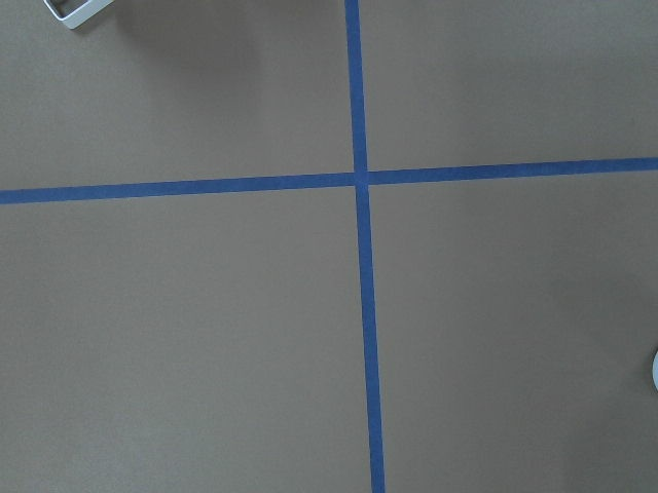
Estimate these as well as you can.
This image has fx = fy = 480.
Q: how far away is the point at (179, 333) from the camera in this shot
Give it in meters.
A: 0.352
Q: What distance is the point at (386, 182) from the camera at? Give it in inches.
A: 13.8
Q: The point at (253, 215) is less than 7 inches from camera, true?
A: nope
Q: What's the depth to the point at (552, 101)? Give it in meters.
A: 0.353
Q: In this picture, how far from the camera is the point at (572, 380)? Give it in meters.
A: 0.359
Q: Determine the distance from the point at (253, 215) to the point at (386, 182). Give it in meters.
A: 0.100
